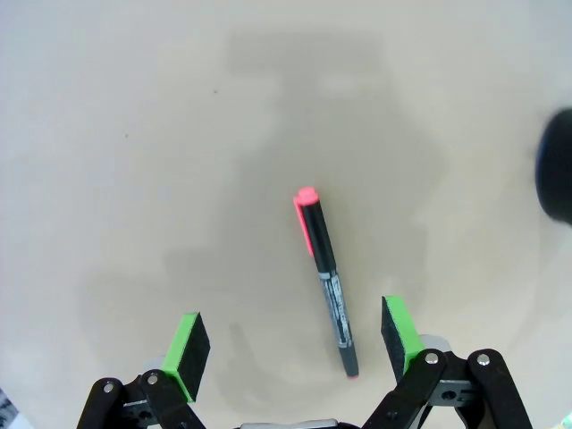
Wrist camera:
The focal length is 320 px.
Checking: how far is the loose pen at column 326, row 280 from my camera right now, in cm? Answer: 17.9 centimeters from the camera.
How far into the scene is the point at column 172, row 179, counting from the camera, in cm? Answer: About 17.2 centimeters.
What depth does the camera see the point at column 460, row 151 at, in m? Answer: Estimated at 0.163 meters.
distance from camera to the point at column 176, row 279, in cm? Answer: 19.2 centimeters or so.
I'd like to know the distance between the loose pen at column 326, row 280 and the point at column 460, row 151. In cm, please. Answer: Straight line: 10.6 centimeters.
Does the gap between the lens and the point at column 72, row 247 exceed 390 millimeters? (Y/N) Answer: N
